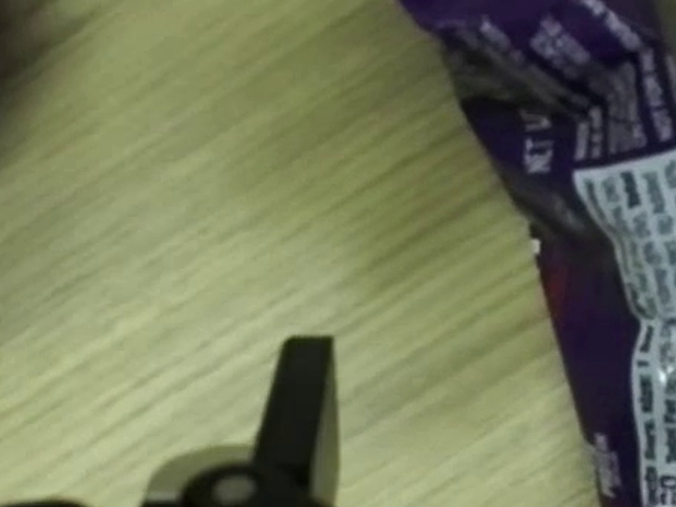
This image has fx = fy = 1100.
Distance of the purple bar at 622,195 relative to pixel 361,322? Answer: 6 centimeters
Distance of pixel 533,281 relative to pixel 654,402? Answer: 4 centimeters
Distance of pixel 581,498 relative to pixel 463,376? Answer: 3 centimeters
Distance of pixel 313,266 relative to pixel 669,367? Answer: 6 centimeters
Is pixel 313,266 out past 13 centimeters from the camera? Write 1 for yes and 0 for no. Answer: 1
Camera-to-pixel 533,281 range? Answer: 19 centimeters
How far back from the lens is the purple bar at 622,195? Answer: 15 centimeters
